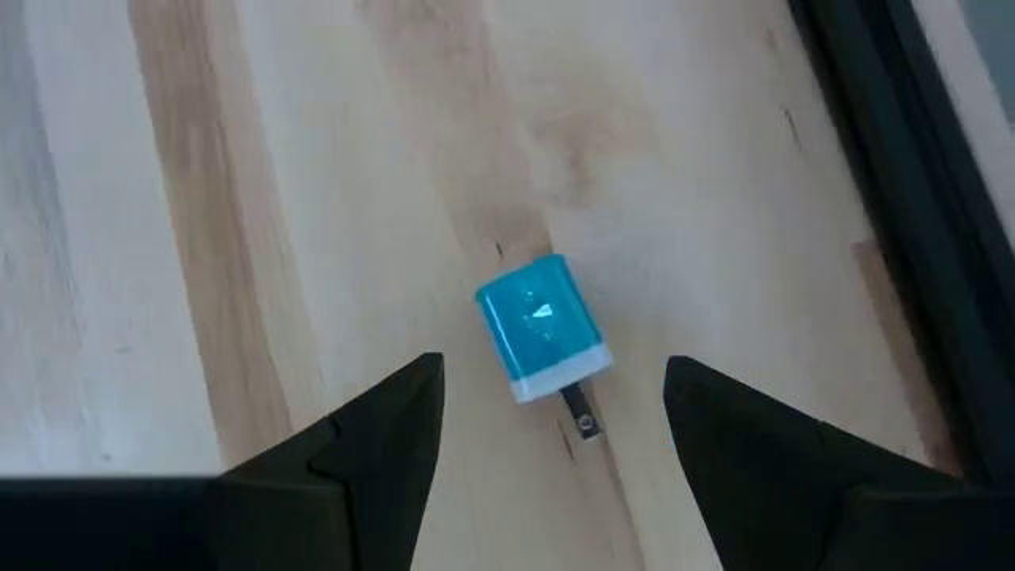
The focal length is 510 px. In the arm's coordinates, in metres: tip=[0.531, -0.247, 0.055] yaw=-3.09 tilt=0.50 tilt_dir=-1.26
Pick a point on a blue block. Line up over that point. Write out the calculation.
Blue block: pixel (551, 348)
Going straight down, the gripper lands at: (563, 372)
Gap right in the image ≈ -0.003 m
Gap up in the image ≈ 0.006 m
Image right, in the arm's axes = (cos(yaw), sin(yaw)) = (cos(-3.09), sin(-3.09)) = (-0.999, -0.052)
Image up, in the arm's axes = (-sin(yaw), cos(yaw)) = (0.052, -0.999)
Move = gap right × image right + gap up × image up = -0.003 × (-0.999, -0.052) + 0.006 × (0.052, -0.999) = (0.003, -0.006) m
Target = tip + move = (0.531, -0.247) + (0.003, -0.006) = (0.534, -0.253) m
Length of the move = √(0.003² + (-0.006)²) = 0.007 m
Lined up before the move (within 0.02 m)? 0.007 < 0.02, so yes
